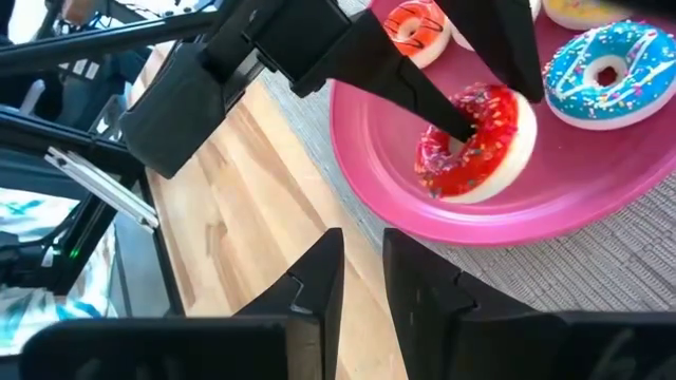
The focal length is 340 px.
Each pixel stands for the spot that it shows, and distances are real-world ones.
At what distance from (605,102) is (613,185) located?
0.04 meters

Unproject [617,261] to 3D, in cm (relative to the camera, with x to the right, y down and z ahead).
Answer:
(12.4, 3.2, 15.1)

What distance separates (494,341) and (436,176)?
0.295ft

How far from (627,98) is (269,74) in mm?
288

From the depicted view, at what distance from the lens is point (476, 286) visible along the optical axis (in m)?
0.07

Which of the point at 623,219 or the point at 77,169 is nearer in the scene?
the point at 623,219

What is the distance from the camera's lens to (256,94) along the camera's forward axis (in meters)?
0.35

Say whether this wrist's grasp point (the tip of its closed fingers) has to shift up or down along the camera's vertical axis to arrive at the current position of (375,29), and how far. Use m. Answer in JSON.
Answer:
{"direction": "up", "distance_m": 0.064}

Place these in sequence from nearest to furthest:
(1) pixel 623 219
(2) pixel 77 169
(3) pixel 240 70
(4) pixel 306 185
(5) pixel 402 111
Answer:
(3) pixel 240 70
(1) pixel 623 219
(5) pixel 402 111
(4) pixel 306 185
(2) pixel 77 169

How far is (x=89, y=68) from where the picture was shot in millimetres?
1321

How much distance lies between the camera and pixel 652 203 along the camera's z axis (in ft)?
0.49

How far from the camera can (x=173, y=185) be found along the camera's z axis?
416 mm

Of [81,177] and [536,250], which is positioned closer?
[536,250]

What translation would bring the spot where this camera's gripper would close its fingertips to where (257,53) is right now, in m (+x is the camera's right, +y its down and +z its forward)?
(-0.036, -0.062, 0.001)

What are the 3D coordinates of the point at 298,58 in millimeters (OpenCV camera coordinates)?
(-11, -38, 99)

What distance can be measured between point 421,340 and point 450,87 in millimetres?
180

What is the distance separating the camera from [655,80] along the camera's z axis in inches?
5.45

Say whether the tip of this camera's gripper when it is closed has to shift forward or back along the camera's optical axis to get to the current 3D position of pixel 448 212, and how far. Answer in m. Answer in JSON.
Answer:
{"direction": "forward", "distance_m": 0.080}

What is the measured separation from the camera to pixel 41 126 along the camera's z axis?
0.38 metres

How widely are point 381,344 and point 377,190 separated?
0.09m

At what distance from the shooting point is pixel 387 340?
0.21m

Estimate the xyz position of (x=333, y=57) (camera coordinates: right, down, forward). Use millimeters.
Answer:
(-1, -37, 96)

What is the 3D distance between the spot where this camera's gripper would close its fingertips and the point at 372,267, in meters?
0.12

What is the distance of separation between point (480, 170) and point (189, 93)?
0.315ft

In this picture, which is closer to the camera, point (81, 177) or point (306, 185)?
point (306, 185)

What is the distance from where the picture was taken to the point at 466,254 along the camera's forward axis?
0.19 m

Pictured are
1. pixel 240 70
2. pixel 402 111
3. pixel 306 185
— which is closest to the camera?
pixel 240 70
